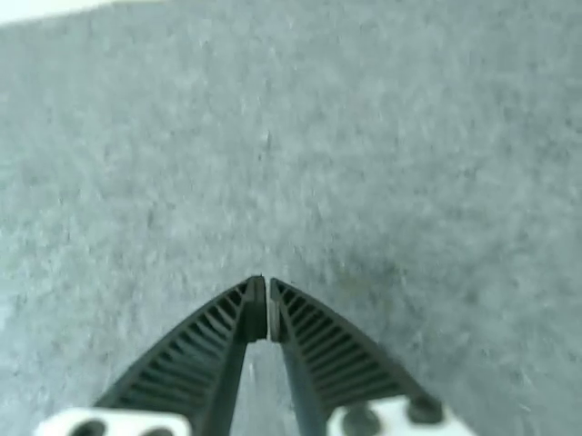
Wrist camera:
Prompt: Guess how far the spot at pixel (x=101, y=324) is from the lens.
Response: about 10.1 in

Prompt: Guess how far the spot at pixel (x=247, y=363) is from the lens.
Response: about 9.5 in

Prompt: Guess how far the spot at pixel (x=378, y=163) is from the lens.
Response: about 11.9 in

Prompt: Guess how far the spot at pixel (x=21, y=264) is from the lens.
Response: about 11.0 in

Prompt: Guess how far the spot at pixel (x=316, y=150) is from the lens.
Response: about 12.2 in

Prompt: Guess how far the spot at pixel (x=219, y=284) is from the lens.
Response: about 10.4 in

